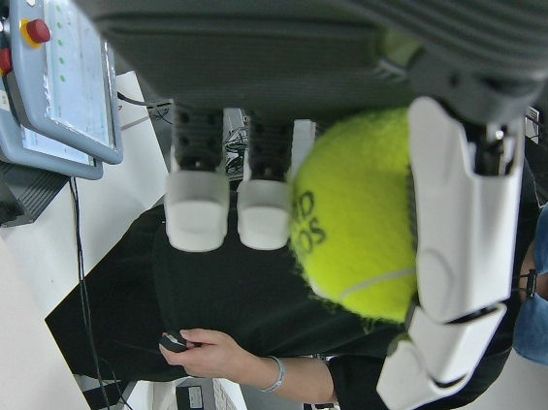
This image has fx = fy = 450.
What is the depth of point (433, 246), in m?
0.089
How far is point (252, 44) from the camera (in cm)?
7.7
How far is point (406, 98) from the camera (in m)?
0.098
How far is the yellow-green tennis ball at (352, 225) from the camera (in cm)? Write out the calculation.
True size: about 5.2 cm
Edges: (345, 120), (358, 315)
Size in the image = sqrt((358 - 345)^2 + (315 - 120)^2) = 195 px
Depth = focal length * true size / size in the image = 450 * 5.2 / 195 = 12.0 cm
